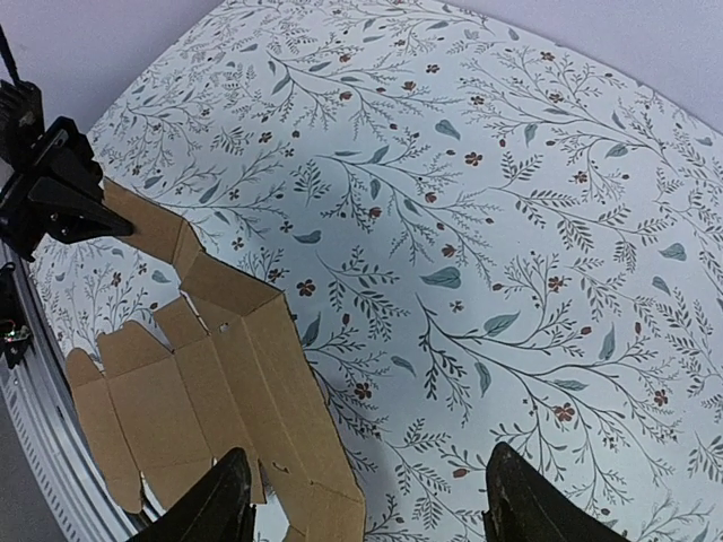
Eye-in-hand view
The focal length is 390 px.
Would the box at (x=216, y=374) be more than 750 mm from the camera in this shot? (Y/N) N
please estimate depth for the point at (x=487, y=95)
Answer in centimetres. About 37.9 cm.
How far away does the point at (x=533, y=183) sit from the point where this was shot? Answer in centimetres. Estimated at 33.2 cm.
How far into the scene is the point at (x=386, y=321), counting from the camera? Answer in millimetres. 317 mm or so.
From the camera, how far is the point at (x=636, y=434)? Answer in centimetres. Depth: 23.7 cm.
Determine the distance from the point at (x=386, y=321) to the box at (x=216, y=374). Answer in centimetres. Somewhere around 15.9 cm.
